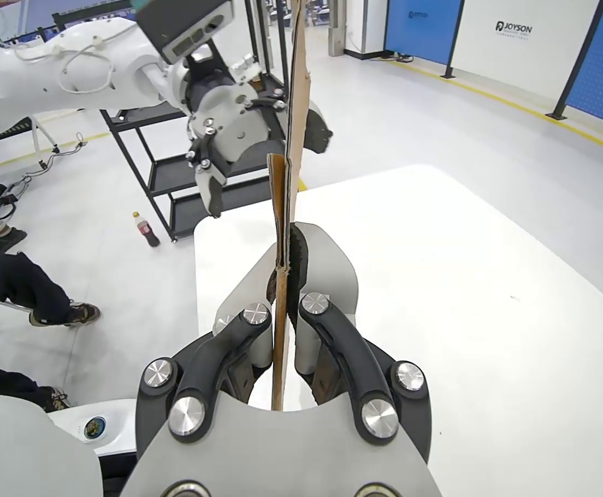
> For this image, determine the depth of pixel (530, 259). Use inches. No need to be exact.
17
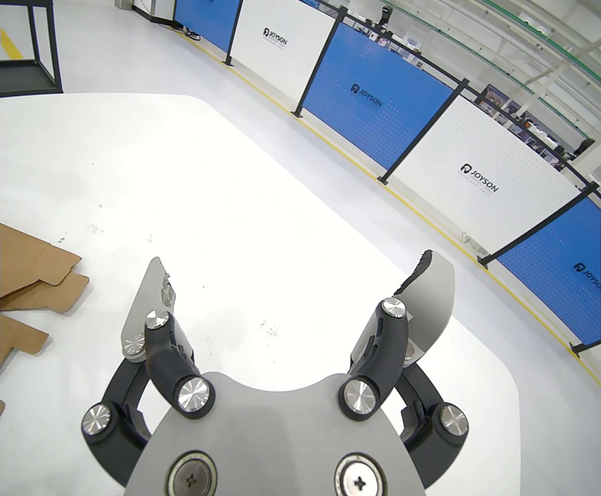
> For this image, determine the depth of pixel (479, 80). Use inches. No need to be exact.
133
